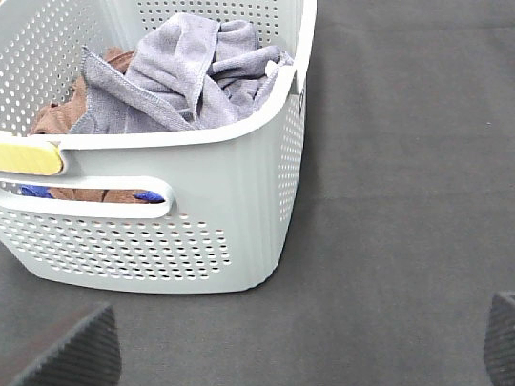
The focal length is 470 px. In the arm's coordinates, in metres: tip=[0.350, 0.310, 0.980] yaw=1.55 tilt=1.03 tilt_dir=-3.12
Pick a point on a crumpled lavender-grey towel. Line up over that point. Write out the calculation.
Crumpled lavender-grey towel: at (187, 72)
Spot straight below the gripper: below the picture
Offset right in the picture ≈ -0.115 m
Offset up in the picture ≈ 0.340 m
Picture right, in the arm's axes = (cos(yaw), sin(yaw)) = (cos(1.55), sin(1.55)) = (0.021, 1.000)
Picture up, in the arm's axes = (-sin(yaw), cos(yaw)) = (-1.000, 0.021)
Move = offset right × picture right + offset up × picture up = -0.115 × (0.021, 1.000) + 0.340 × (-1.000, 0.021) = (-0.342, -0.108) m
Target = tip + move = (0.350, 0.310) + (-0.342, -0.108) = (0.008, 0.202) m
Length of the move = √((-0.342)² + (-0.108)²) = 0.359 m
Lined up already (within 0.02 m)? 0.359 ≥ 0.02, so no
